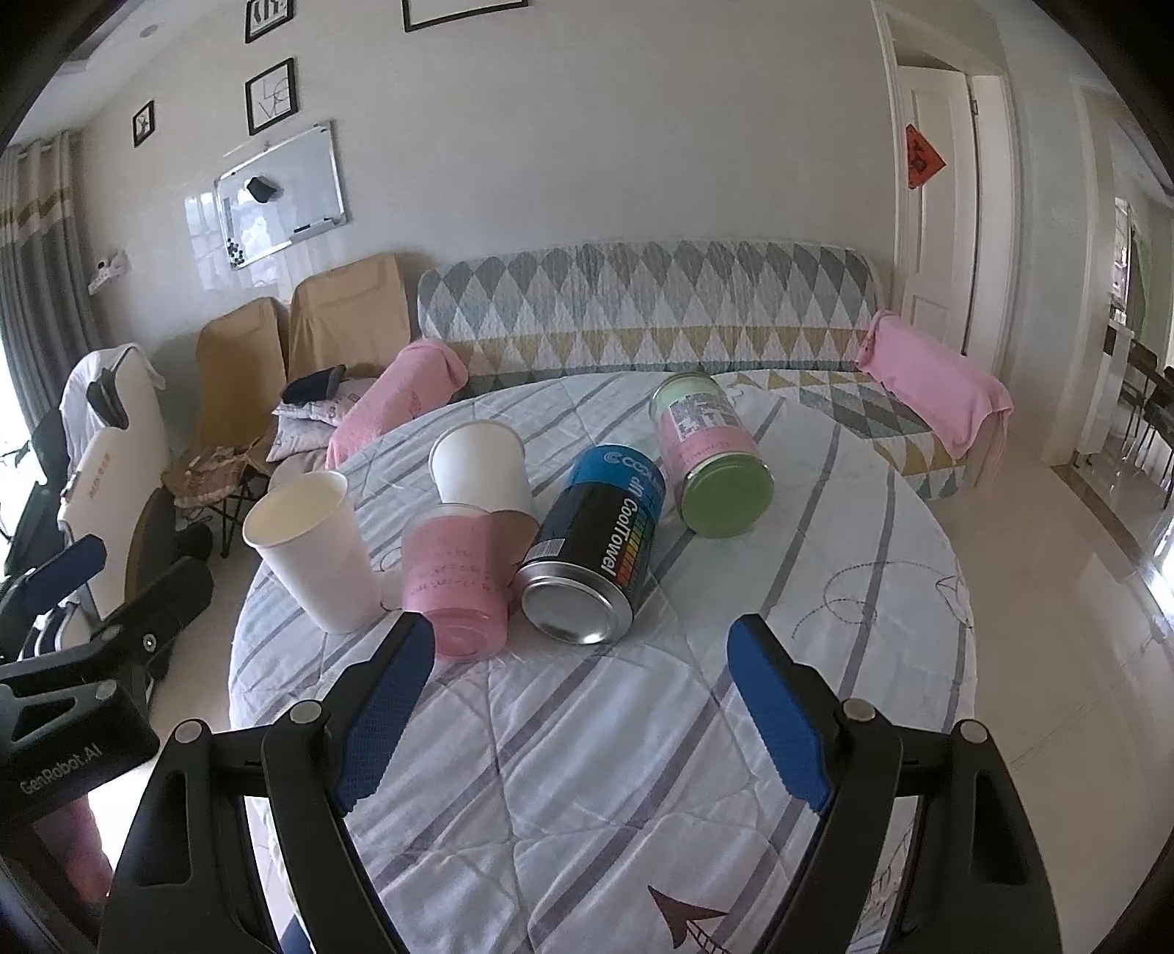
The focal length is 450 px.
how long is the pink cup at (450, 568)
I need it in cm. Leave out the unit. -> 8.4
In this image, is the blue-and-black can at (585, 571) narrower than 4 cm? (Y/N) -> N
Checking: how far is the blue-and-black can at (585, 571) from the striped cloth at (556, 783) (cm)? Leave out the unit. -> 10.0
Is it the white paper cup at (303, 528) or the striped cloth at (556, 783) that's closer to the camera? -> striped cloth
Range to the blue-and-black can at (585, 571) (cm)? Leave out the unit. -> 20.7
